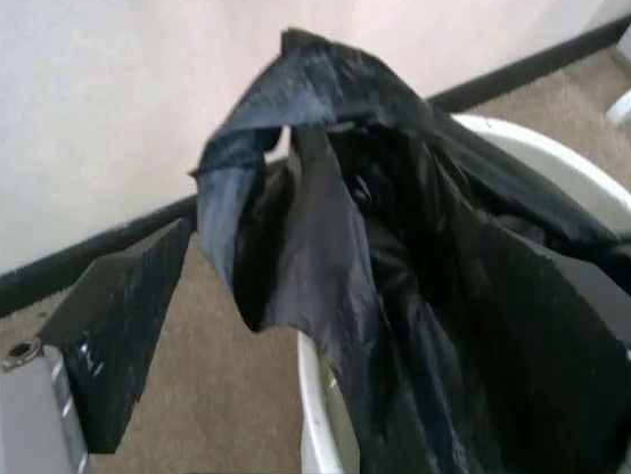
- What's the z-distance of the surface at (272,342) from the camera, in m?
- I'd say 0.476m.
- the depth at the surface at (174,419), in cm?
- Approximately 41.8cm.
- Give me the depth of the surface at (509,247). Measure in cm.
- Depth: 11.2cm.
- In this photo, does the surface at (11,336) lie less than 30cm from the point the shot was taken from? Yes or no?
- no
